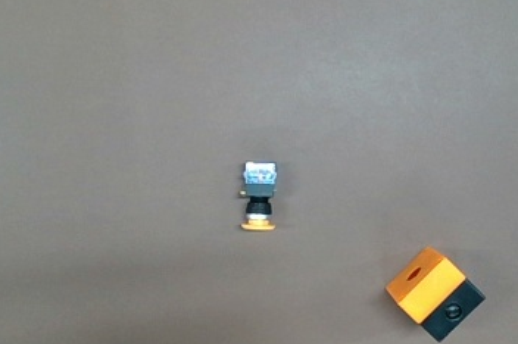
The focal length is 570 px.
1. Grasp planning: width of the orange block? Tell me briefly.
Something like 7.0 centimetres.
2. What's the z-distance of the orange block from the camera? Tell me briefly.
60.1 centimetres from the camera.
